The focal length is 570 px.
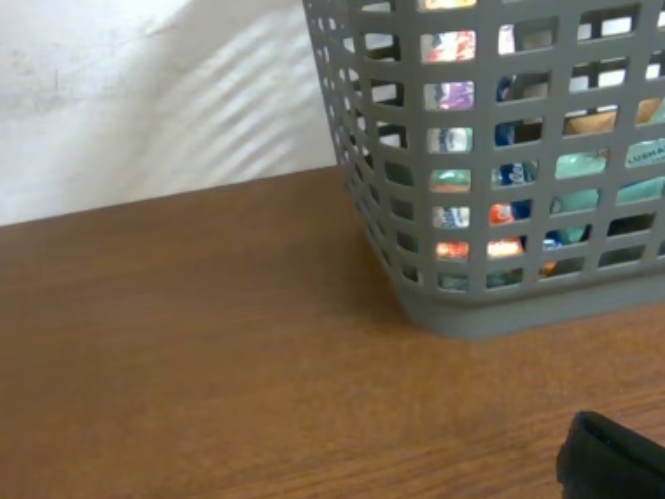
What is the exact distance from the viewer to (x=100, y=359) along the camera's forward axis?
386mm

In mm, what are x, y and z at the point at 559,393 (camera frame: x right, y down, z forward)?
(126, 80, 328)

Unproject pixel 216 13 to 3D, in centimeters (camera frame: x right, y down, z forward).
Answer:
(-11.1, -22.5, 53.0)

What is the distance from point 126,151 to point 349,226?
254mm

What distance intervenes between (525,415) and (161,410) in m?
0.210

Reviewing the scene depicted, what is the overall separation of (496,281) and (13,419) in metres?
0.310

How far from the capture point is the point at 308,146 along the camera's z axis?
616 millimetres

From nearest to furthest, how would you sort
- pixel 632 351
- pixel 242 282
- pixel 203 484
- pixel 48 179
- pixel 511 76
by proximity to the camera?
pixel 511 76 → pixel 203 484 → pixel 632 351 → pixel 242 282 → pixel 48 179

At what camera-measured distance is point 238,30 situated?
543 millimetres

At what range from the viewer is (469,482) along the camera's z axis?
0.932 feet

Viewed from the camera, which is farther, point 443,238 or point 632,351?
point 632,351

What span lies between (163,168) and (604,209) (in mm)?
435

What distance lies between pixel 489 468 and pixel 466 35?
0.683ft

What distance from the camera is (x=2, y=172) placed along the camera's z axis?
1.853 ft

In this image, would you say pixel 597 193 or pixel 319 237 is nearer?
pixel 597 193

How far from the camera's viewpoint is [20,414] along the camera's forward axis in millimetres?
346

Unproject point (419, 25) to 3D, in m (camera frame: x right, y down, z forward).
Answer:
(0.037, -0.096, 0.247)

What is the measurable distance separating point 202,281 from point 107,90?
23.3 centimetres

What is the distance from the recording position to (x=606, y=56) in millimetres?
261

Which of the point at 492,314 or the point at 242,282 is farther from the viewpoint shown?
the point at 242,282

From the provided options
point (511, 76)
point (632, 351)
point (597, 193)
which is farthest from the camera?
point (632, 351)

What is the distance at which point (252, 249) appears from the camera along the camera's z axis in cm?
49.5

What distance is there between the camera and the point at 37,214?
0.595 meters
